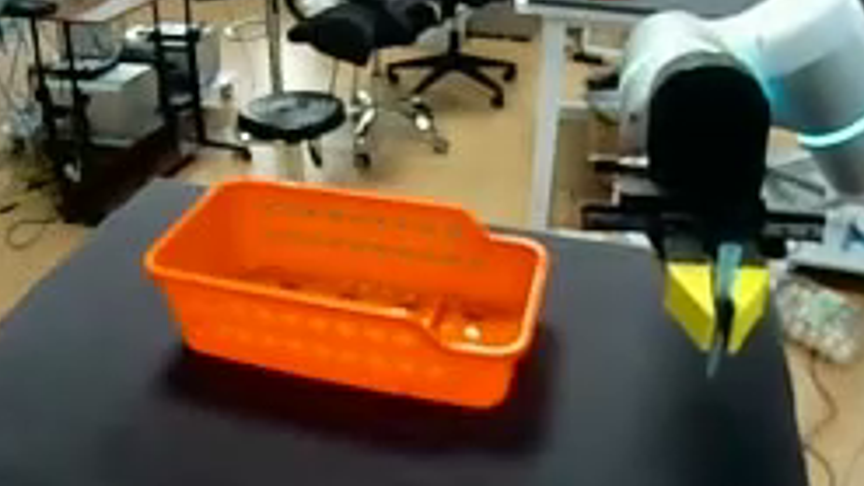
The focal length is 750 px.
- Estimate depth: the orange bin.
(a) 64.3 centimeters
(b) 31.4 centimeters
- a
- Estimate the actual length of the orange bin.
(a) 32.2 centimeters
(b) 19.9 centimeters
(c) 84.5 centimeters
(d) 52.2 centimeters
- a
